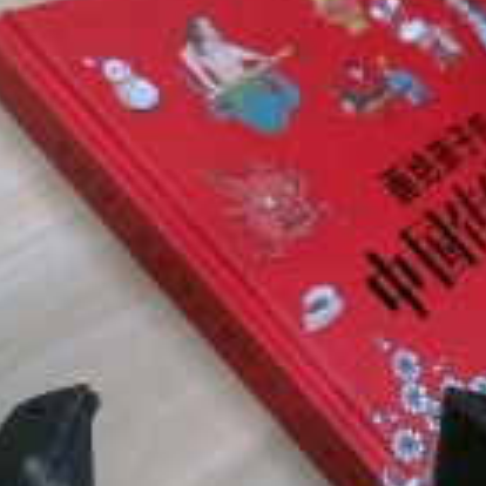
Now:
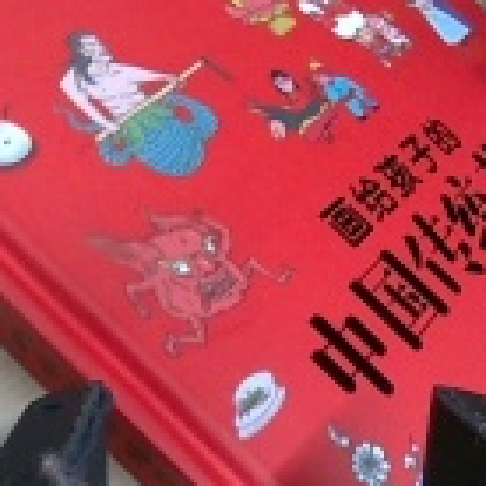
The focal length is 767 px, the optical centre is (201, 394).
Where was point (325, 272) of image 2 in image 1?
[380, 220]
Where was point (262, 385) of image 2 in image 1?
[325, 295]
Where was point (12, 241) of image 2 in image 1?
[142, 169]
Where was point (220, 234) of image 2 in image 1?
[298, 180]
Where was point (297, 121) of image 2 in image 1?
[364, 103]
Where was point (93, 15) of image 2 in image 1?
[207, 4]
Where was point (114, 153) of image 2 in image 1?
[220, 110]
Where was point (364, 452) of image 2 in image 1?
[402, 356]
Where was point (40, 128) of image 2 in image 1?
[165, 85]
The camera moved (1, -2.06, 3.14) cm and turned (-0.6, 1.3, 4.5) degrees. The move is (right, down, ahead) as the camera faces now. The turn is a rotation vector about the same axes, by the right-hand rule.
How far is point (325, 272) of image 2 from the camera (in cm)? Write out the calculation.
In image 1: (380, 220)
Lens distortion: small
Without the rotation = (380, 220) rotated by (0.6, -1.3, -4.5) degrees = (348, 200)
Disparity in y = 200 − 272 = -72 px
Pixels from centre = 200 − 394 = -194 px
Depth = (focal length × move down − pixels from centre × move ahead) ÷ disparity = (767 × (-2.06) − (-194) × 3.14) ÷ (-72) = (-1580.02 − (-609.16)) ÷ (-72) = -970.86 ÷ (-72) = 13.5 cm
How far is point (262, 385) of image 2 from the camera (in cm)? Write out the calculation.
In image 1: (325, 295)
Lens distortion: small
Without the rotation = (325, 295) rotated by (0.6, -1.3, -4.5) degrees = (299, 278)
Disparity in y = 278 − 385 = -107 px
Pixels from centre = 278 − 394 = -116 px
Depth = (focal length × move down − pixels from centre × move ahead) ÷ disparity = (767 × (-2.06) − (-116) × 3.14) ÷ (-107) = (-1580.02 − (-364.24)) ÷ (-107) = -1215.78 ÷ (-107) = 11.4 cm
